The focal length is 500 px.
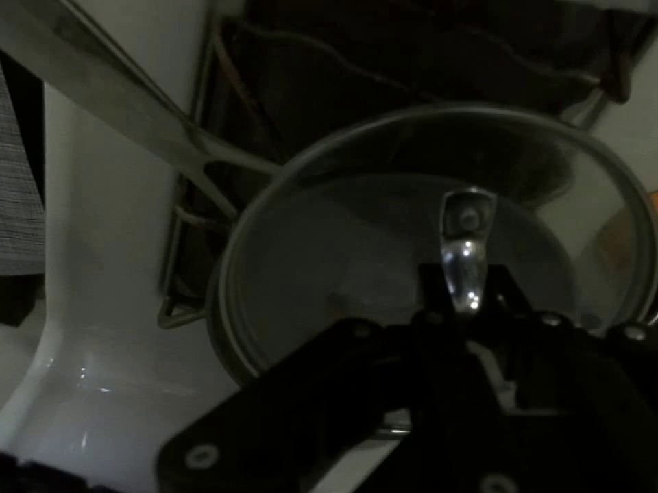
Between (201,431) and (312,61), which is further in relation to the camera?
(312,61)

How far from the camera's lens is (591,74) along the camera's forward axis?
26.4 cm

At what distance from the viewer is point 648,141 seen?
11.13 inches

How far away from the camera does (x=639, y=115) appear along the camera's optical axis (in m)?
0.28

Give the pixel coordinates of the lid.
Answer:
(367, 226)

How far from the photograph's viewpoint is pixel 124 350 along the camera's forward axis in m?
0.41

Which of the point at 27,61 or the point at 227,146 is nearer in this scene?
the point at 27,61

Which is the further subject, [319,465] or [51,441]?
[51,441]

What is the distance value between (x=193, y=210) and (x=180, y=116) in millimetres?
109

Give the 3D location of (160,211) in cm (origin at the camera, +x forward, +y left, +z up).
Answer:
(33.7, 10.9, 2.2)

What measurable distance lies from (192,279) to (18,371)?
433 mm

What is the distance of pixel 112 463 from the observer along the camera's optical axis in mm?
396

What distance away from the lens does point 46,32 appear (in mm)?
170

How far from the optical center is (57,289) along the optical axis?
0.38m

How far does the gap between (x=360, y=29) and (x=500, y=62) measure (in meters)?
0.08

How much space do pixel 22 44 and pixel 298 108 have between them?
0.472 feet

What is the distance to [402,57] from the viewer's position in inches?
10.55

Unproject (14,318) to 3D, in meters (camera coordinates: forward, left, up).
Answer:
(0.654, 0.385, -0.089)
